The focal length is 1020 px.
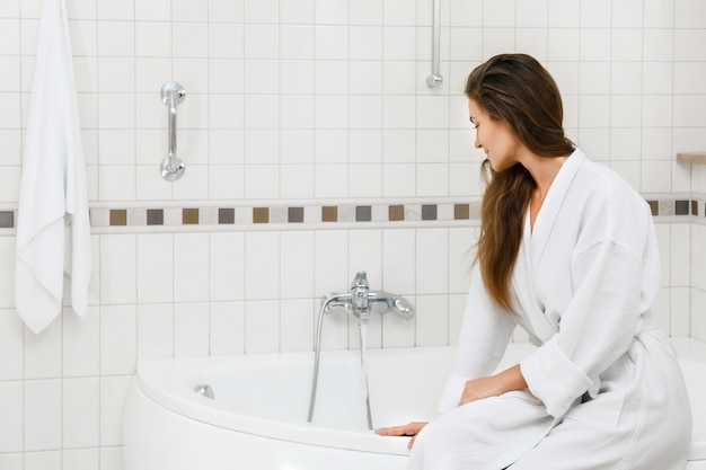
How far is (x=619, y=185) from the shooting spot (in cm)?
212

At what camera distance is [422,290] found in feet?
10.9

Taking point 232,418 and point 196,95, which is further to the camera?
point 196,95

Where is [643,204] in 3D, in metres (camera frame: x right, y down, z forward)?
(0.60, -0.06, 2.12)

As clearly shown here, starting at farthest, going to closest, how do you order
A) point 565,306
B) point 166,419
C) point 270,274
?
point 270,274 → point 166,419 → point 565,306

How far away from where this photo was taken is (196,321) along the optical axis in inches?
126

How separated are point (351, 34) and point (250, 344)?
3.36ft

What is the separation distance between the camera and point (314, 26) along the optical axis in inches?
125

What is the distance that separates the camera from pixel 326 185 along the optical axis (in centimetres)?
323

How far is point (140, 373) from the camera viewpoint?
3006 millimetres

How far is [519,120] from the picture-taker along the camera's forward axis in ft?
7.16

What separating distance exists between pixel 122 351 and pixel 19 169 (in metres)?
0.63

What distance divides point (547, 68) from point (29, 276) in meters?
1.75

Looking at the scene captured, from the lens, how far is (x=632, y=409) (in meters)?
2.09

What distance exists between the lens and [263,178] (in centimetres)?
319

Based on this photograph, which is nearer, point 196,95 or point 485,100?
point 485,100

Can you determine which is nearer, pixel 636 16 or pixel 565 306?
pixel 565 306

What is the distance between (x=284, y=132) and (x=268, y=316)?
580mm

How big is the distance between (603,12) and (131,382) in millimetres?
1924

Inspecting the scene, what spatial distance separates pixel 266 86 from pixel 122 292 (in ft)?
2.54

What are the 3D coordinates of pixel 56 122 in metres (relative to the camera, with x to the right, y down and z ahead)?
(-0.86, -0.33, 2.98)

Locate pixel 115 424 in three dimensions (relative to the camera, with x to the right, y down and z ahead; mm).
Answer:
(-736, 587, 3176)

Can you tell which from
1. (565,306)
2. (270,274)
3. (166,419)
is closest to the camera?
(565,306)
